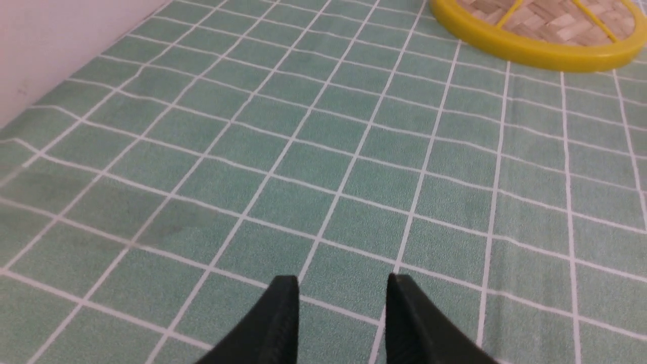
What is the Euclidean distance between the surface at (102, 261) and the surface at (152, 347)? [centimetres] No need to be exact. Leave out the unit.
6
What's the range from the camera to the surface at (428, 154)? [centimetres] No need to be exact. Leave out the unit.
33
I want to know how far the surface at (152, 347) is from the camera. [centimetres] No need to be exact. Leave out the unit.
22
